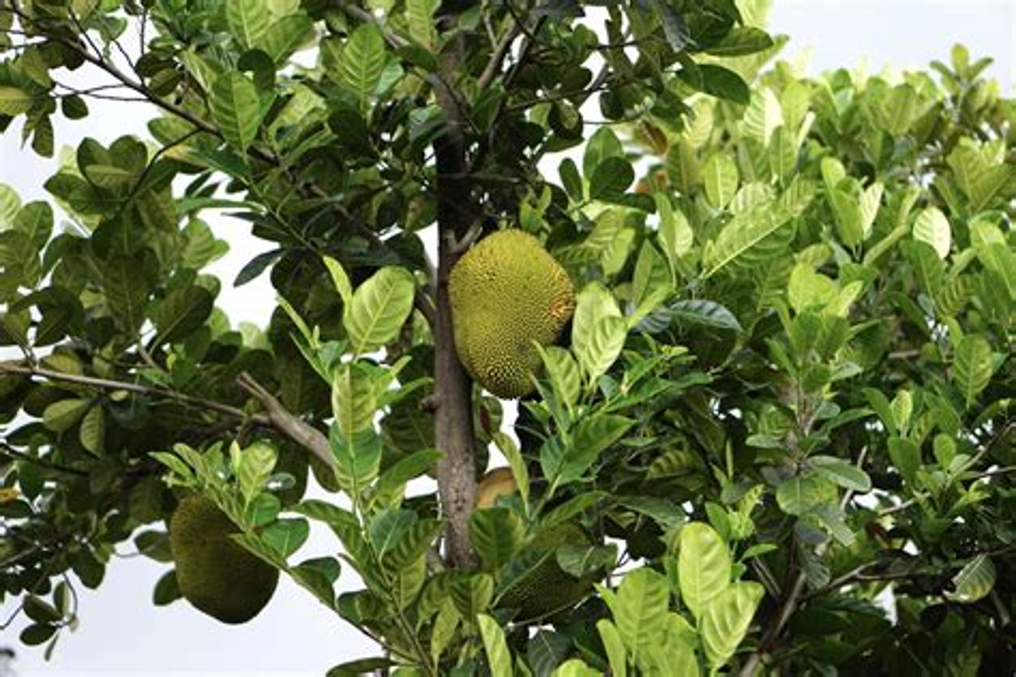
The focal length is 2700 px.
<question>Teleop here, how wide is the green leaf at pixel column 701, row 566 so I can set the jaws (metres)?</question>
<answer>0.082 metres.</answer>
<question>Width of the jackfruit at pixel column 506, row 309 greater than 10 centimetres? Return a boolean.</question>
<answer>True</answer>
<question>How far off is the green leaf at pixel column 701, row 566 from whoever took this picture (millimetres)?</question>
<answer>4286 millimetres.</answer>
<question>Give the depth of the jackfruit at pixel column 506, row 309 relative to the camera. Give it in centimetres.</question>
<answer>487.3 centimetres.</answer>
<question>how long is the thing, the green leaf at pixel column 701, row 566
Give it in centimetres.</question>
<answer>15.0 centimetres.</answer>
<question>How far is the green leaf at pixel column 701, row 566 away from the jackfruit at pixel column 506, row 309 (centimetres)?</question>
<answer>78.2 centimetres.</answer>
